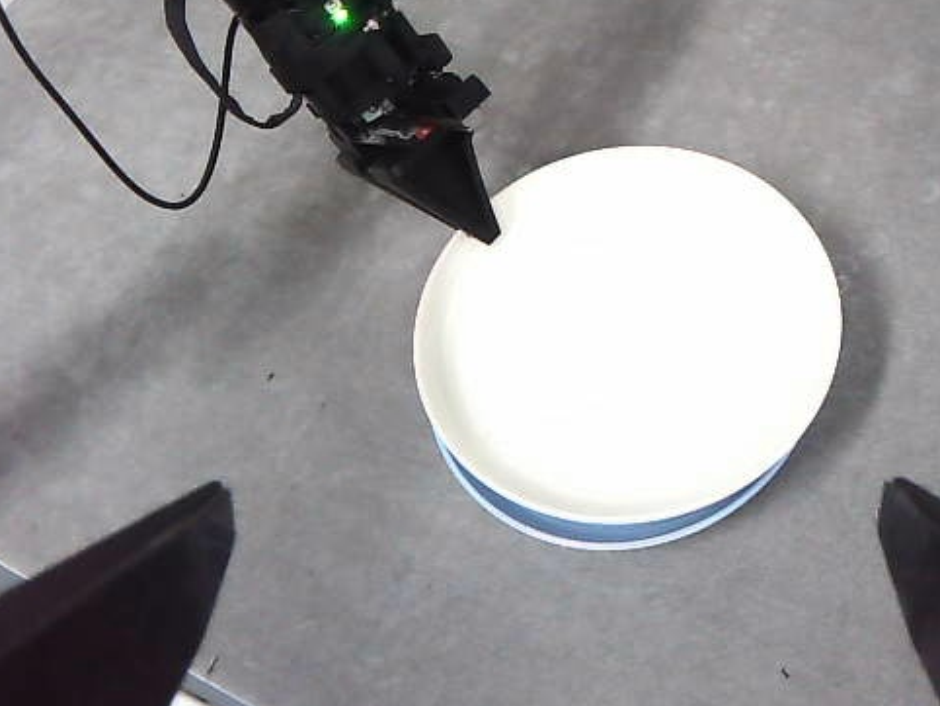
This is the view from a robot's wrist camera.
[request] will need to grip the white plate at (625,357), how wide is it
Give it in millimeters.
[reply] Maybe 198 millimeters.
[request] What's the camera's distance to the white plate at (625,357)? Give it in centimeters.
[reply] Roughly 42.9 centimeters.
